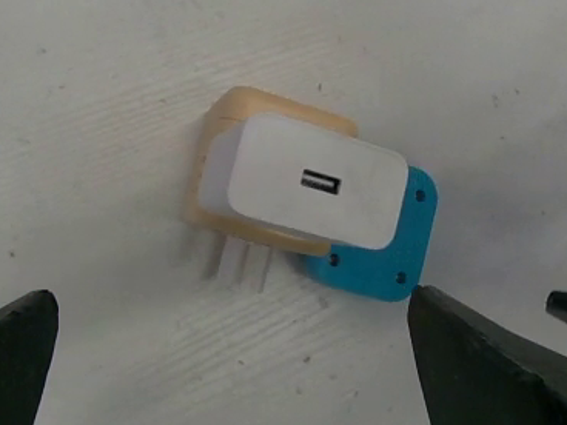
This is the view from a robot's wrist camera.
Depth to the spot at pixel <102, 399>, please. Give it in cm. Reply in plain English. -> The estimated depth of the spot at pixel <102, 399> from the camera is 26.7 centimeters.
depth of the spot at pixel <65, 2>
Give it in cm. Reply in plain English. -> The photo places the spot at pixel <65, 2> at a depth of 26.2 centimeters.
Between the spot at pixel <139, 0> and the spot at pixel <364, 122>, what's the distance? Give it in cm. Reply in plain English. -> The distance of the spot at pixel <139, 0> from the spot at pixel <364, 122> is about 12.4 centimeters.
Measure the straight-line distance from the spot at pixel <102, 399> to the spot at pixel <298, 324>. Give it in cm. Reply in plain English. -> Measured point to point, the spot at pixel <102, 399> and the spot at pixel <298, 324> are 9.6 centimeters apart.
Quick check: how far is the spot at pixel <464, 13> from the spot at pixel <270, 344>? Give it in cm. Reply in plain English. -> The direct distance between the spot at pixel <464, 13> and the spot at pixel <270, 344> works out to 20.2 centimeters.
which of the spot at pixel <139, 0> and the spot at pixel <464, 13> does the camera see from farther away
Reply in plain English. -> Of the spot at pixel <139, 0> and the spot at pixel <464, 13>, the more remote from the camera is the spot at pixel <464, 13>.
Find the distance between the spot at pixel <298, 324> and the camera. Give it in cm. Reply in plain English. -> The spot at pixel <298, 324> sits 29.4 centimeters from the camera.
